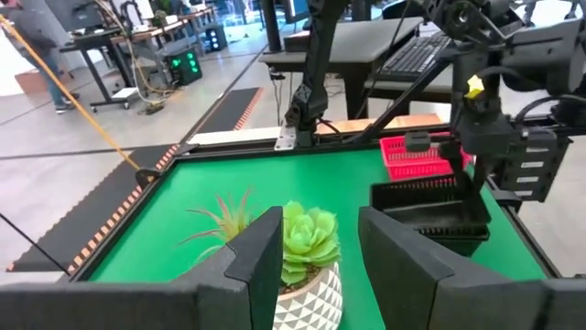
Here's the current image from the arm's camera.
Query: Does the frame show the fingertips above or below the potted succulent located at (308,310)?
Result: above
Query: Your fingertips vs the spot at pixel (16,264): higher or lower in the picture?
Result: higher
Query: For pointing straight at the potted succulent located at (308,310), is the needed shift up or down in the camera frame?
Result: down
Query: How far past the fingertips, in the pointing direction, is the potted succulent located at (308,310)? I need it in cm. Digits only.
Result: 14.6
